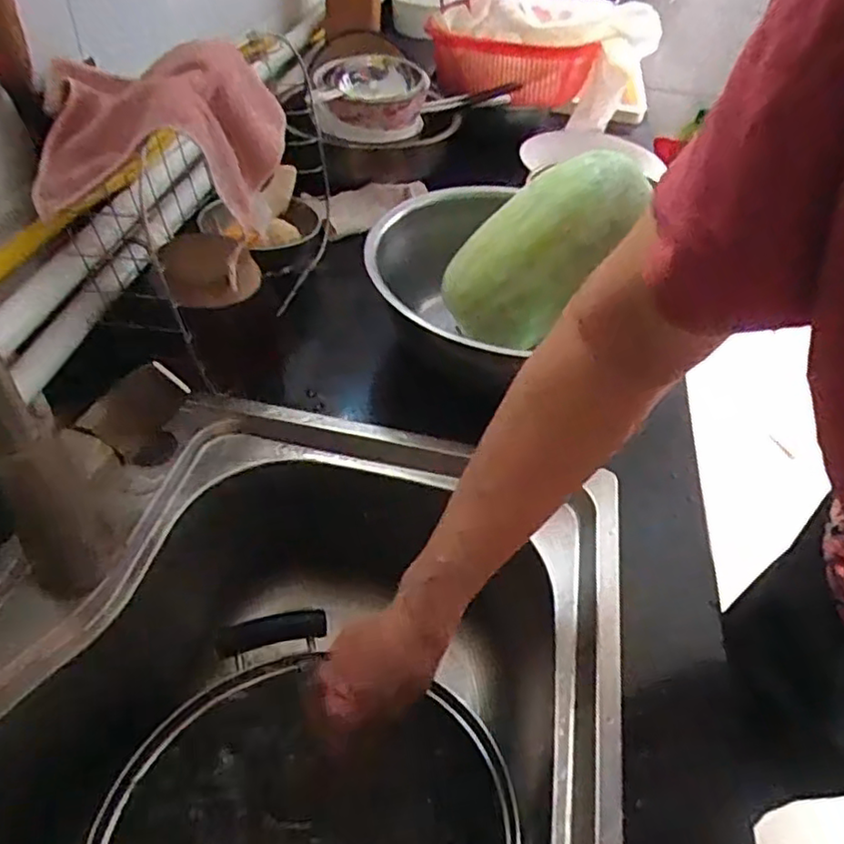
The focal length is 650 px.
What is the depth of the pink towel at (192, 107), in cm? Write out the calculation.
Endpoints: (44, 143), (284, 143)
Actual span: about 18.4 cm
Span in pixels = 284 - 44 = 240 px
Depth = focal length * actual span / span in pixels = 650 * 18.4 / 240 = 49.8 cm
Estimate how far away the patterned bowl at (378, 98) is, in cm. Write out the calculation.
Endpoints: (312, 85), (430, 85)
Actual span: about 14.6 cm
Span in pixels = 430 - 312 = 118 px
Depth = focal length * actual span / span in pixels = 650 * 14.6 / 118 = 80.4 cm
